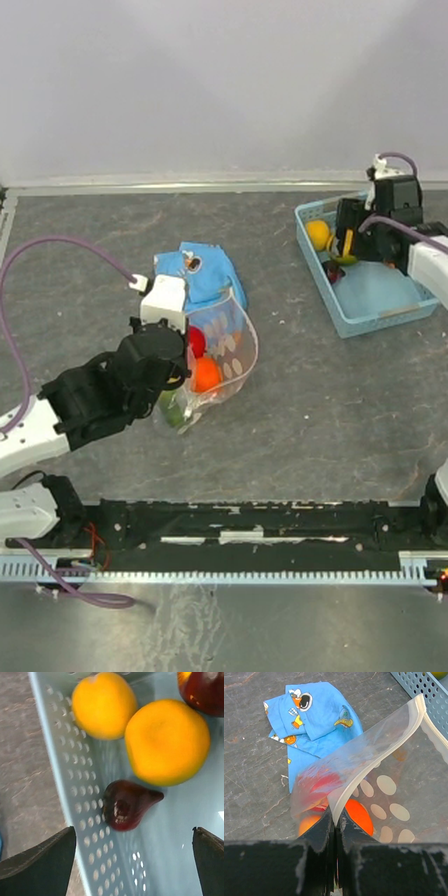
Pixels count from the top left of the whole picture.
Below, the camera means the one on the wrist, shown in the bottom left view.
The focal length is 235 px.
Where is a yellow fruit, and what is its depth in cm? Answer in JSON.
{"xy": [103, 704], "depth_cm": 19.9}
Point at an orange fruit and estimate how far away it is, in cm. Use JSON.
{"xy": [166, 740], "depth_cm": 18.7}
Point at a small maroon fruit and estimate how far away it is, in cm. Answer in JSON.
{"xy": [127, 803], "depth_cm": 21.5}
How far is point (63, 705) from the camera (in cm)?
21.4
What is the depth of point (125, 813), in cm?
21.6
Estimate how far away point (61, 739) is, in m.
0.199
